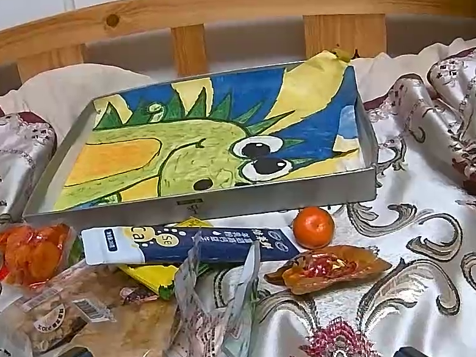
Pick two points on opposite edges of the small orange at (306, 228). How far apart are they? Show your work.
True span ≈ 3.5 cm
Edge pixels: (292, 228), (334, 228)
Span in the image = 334 - 292 = 42 px
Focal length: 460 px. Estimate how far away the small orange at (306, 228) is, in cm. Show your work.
Distance from the camera = focal length · true span / span in the image = 460 · 3.5 / 42 = 38.3 cm
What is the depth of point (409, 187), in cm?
39.9
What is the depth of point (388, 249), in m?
0.302
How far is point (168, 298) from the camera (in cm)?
31.0
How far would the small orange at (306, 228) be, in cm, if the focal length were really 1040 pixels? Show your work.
Distance from the camera = focal length · true span / span in the image = 1040 · 3.5 / 42 = 86.7 cm
